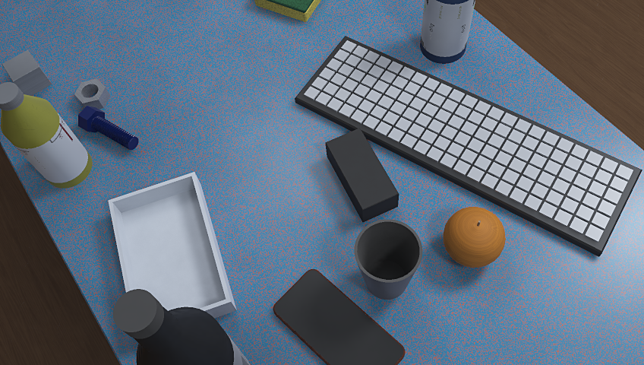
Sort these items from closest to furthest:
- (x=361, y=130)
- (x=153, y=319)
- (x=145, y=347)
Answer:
(x=153, y=319)
(x=145, y=347)
(x=361, y=130)

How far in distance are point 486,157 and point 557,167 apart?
86 millimetres

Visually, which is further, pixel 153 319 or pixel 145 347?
pixel 145 347

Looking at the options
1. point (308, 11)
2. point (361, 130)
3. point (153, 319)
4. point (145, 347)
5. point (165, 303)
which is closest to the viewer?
point (153, 319)

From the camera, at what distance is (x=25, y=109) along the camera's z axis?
707mm

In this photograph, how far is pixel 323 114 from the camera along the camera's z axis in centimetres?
84.0

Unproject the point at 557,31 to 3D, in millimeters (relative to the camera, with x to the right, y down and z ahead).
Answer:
(684, -438, 1794)

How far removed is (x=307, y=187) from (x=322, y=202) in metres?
0.030

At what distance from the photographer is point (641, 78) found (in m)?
1.695

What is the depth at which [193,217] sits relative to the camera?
78.5 cm

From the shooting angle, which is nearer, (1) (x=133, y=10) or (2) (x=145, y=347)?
(2) (x=145, y=347)

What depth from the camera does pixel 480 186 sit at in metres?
0.764

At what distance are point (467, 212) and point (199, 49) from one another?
47.4cm

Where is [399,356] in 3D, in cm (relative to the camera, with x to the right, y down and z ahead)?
(8.5, 19.1, 67.9)

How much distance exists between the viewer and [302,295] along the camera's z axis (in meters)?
0.720

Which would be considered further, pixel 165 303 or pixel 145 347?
pixel 165 303

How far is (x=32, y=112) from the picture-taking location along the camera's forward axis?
713 mm

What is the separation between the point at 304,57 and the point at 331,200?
0.780ft

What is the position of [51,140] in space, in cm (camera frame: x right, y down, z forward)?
(-32.5, -5.1, 74.1)

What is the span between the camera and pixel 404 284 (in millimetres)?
667

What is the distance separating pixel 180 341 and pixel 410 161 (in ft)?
1.407

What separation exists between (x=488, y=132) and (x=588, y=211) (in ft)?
0.506

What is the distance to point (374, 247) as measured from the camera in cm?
70.5
